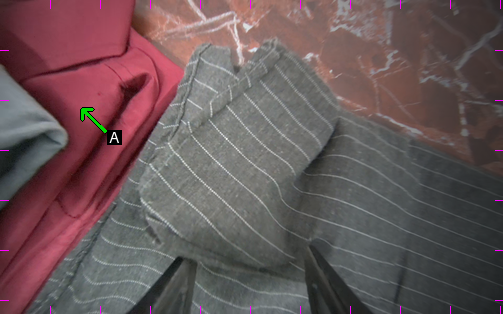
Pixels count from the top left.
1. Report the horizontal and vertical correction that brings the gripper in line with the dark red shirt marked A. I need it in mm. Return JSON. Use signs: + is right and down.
{"right_mm": -93, "down_mm": -66}
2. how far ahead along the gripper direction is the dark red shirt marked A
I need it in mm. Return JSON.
{"estimate_mm": 38}
